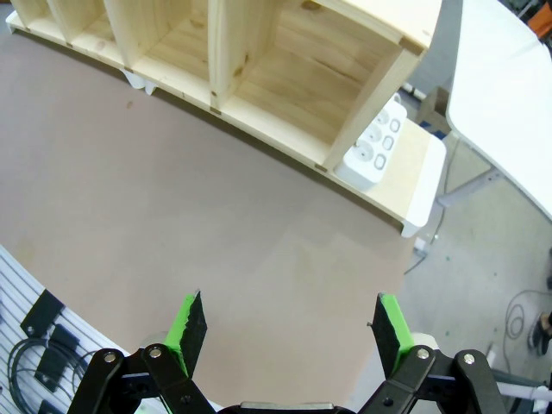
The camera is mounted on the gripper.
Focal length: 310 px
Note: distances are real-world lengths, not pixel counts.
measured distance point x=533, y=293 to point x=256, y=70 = 2304 millimeters.
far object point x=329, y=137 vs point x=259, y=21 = Point x=329, y=137.
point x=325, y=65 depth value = 512 millimeters.
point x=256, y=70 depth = 499 millimeters.
